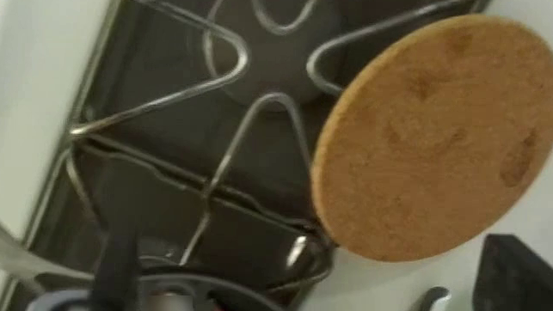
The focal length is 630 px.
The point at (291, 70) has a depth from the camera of 0.43 metres.
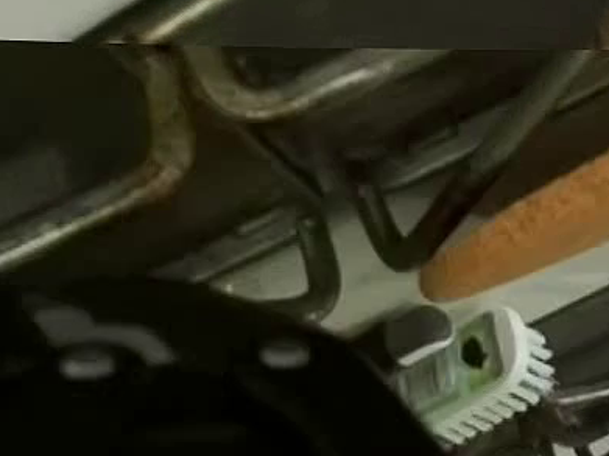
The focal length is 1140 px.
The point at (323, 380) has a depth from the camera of 0.12 metres.
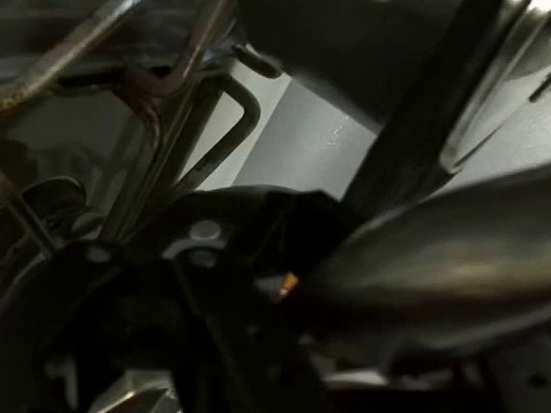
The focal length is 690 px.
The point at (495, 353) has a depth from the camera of 0.10 metres.
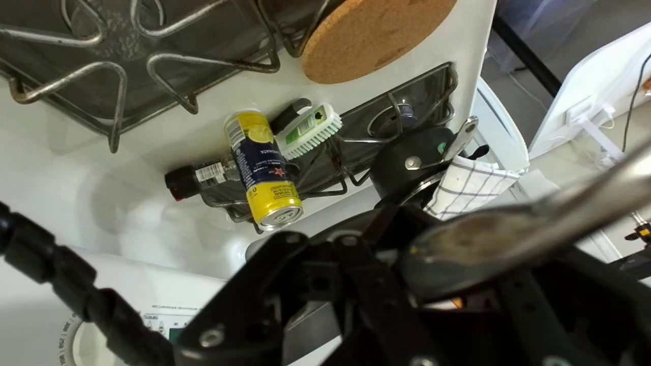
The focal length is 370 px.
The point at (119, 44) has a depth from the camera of 0.31 metres.
